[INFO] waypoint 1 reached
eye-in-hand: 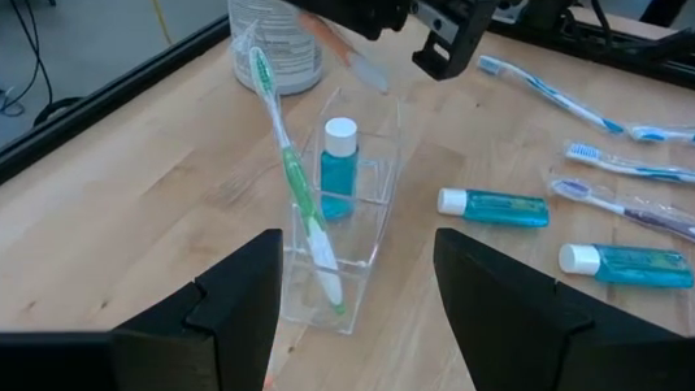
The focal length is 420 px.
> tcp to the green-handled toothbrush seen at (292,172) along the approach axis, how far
About 153 mm
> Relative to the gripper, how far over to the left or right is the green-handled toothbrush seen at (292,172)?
Left by 26 mm
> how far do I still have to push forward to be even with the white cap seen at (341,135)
About 189 mm
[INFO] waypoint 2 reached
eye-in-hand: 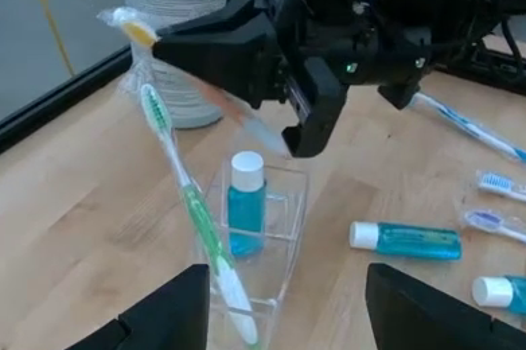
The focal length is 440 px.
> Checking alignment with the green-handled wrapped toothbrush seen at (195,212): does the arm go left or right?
Left
